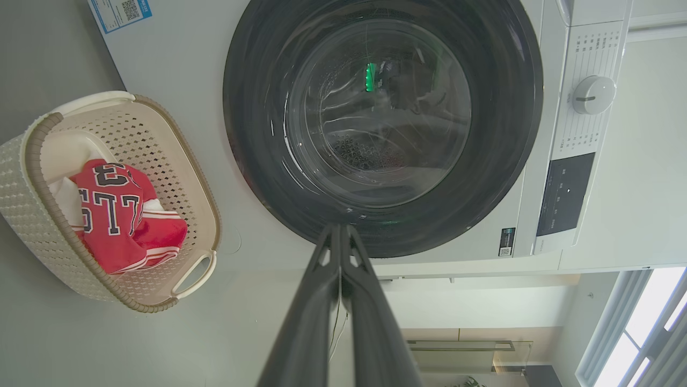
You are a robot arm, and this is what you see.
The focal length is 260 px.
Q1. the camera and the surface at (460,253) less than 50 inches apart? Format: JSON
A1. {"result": true}

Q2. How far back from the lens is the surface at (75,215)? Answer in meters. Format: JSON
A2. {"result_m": 0.297}

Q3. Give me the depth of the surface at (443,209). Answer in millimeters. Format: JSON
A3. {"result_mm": 483}

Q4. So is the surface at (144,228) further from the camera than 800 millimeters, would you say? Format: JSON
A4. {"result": false}

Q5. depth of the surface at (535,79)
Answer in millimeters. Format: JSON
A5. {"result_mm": 338}

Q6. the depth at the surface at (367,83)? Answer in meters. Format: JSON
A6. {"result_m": 0.452}

